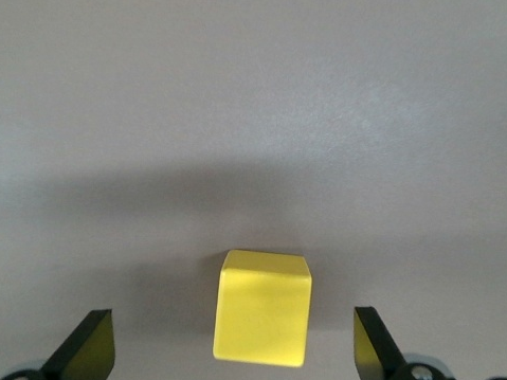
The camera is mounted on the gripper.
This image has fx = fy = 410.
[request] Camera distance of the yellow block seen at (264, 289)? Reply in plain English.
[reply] The z-distance from the camera to the yellow block seen at (264, 289) is 222 mm.
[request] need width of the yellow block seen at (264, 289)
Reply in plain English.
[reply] Measured across, the yellow block seen at (264, 289) comes to 49 mm.
